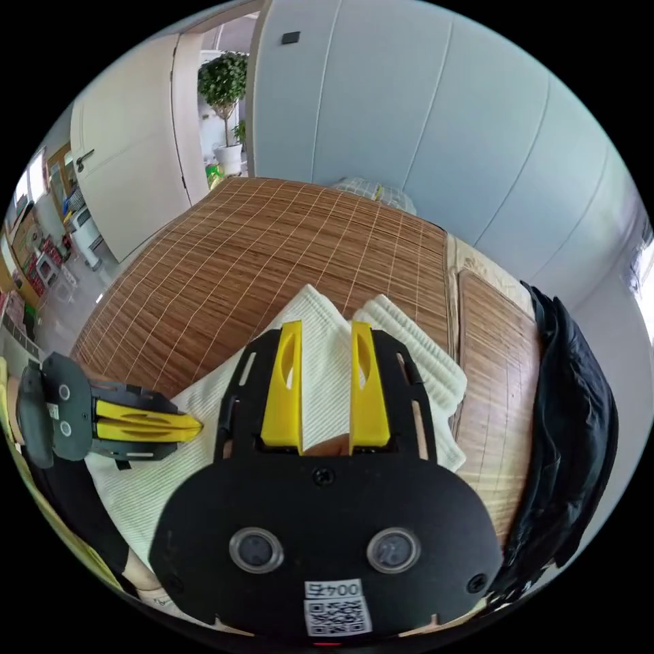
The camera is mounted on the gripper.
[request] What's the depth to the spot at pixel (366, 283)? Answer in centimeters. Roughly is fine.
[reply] 34 cm
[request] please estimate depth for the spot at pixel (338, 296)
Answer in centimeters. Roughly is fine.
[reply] 32 cm
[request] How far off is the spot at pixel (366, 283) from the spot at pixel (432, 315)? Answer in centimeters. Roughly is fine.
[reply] 14 cm
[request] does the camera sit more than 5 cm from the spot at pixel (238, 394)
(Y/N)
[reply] Y
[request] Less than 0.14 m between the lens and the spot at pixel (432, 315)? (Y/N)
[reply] N
